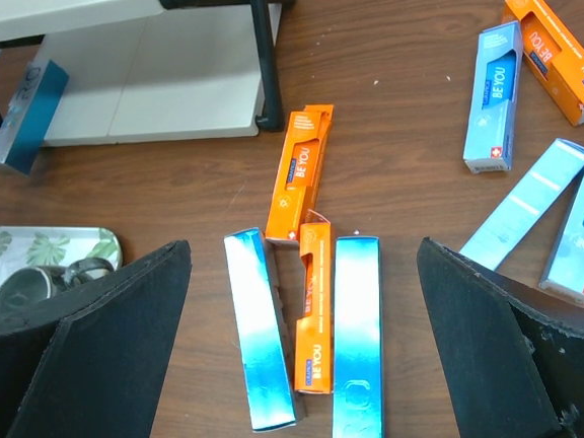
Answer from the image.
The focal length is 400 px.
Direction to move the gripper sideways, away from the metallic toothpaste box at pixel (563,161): left.
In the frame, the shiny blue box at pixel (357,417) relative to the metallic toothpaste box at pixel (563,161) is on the left.
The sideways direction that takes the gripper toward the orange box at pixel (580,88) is right.
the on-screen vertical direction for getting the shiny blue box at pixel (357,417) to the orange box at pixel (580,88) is up
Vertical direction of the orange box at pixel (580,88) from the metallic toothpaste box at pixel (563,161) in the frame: up
